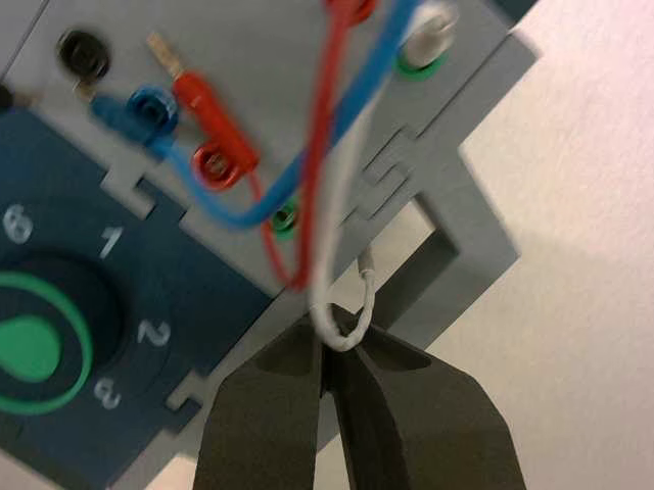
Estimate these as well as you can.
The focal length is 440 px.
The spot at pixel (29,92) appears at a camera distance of 4.3 inches.
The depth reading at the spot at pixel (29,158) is 4.5 inches.
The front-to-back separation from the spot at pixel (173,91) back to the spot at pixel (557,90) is 3.7 inches.
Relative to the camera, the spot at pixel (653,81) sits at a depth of 8.0 inches.
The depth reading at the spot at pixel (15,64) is 4.2 inches.
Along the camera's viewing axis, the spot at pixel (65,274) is 4.5 inches out.
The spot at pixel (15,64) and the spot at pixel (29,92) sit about 0.3 inches from each other.
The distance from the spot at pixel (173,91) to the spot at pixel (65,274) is 2.3 inches.
